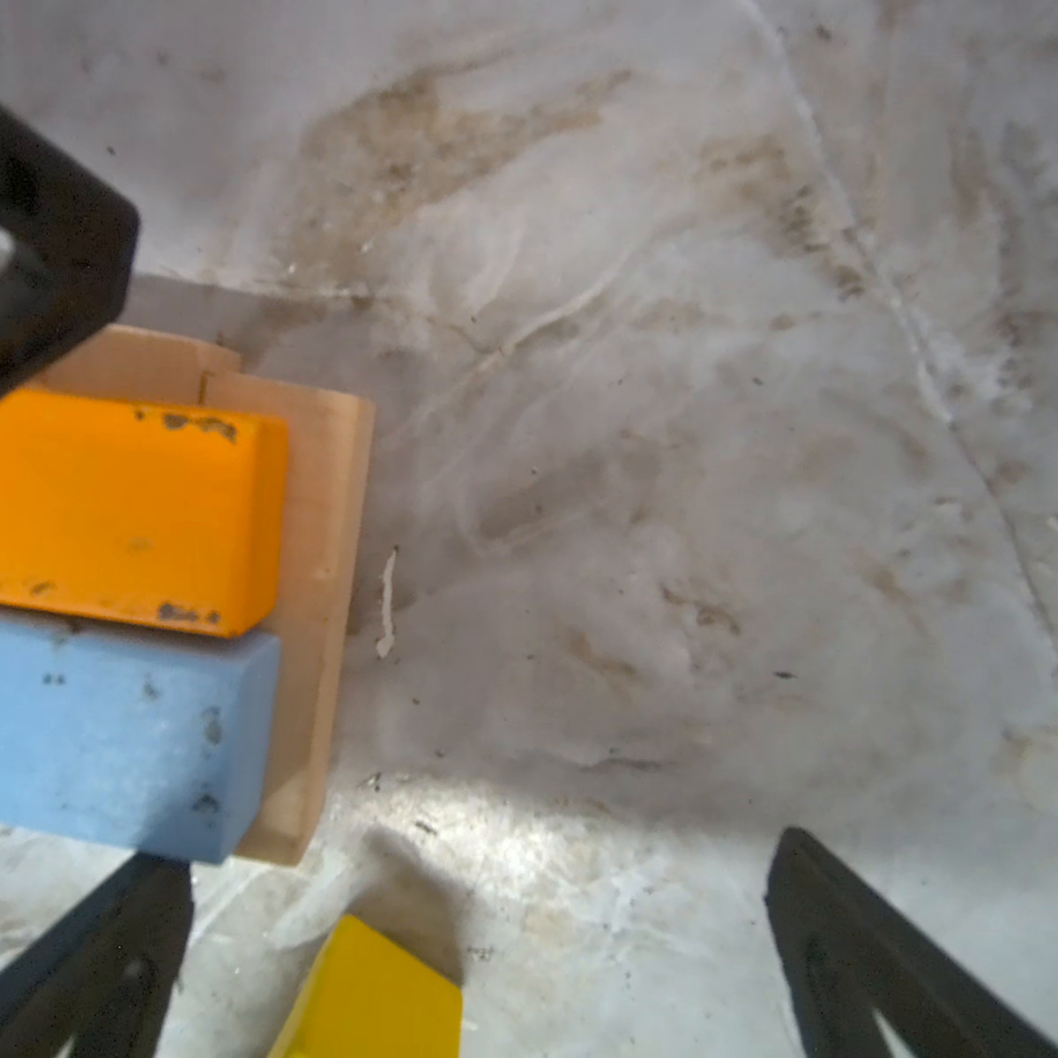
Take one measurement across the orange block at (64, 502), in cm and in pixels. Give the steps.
Actual span ≈ 2.8 cm
Edge pixels: (51, 611), (78, 395)
Span in pixels = √((78 − 51)² + (611 − 395)²) = 218 px
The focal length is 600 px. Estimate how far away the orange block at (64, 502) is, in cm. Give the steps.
Depth = focal length × actual span / span in pixels = 600 × 2.8 / 218 = 7.7 cm
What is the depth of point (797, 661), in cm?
10.9
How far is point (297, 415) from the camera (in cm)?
9.3
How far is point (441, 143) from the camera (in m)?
0.101
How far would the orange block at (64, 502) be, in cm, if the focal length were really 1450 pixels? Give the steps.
Depth = focal length × actual span / span in pixels = 1450 × 2.8 / 218 = 18.6 cm
